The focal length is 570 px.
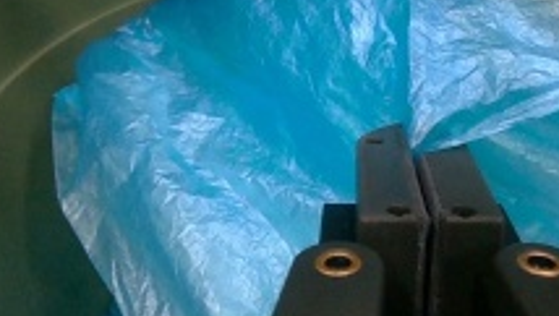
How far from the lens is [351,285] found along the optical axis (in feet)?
0.218

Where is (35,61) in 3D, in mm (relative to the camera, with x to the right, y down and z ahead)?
(-84, -34, 210)

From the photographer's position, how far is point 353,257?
7.2 centimetres

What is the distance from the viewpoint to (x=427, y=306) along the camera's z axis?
82 mm

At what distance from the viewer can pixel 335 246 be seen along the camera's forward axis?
0.074 metres

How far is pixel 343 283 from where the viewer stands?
0.220 ft

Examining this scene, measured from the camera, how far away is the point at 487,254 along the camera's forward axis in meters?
0.076

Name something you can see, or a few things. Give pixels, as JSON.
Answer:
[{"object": "blue bag", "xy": [528, 97]}]

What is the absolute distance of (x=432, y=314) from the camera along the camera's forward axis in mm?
80

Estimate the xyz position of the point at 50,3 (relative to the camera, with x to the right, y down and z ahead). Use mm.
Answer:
(-78, -53, 206)

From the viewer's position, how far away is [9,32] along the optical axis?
0.201 meters
